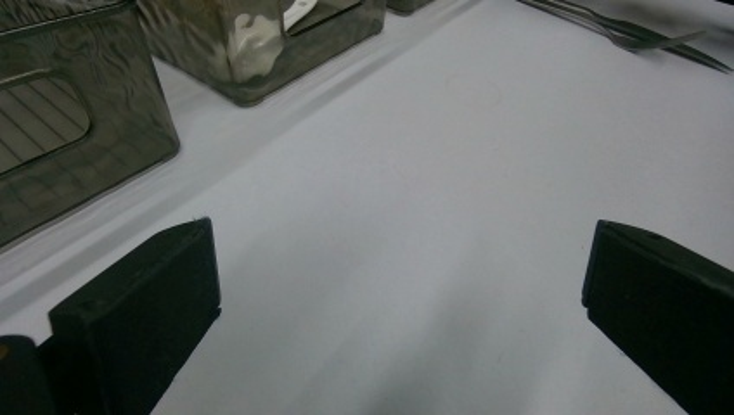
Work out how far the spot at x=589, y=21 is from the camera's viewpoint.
About 34.8 cm.
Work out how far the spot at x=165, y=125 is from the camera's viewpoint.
About 18.5 cm.
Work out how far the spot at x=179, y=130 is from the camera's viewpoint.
About 21.2 cm.
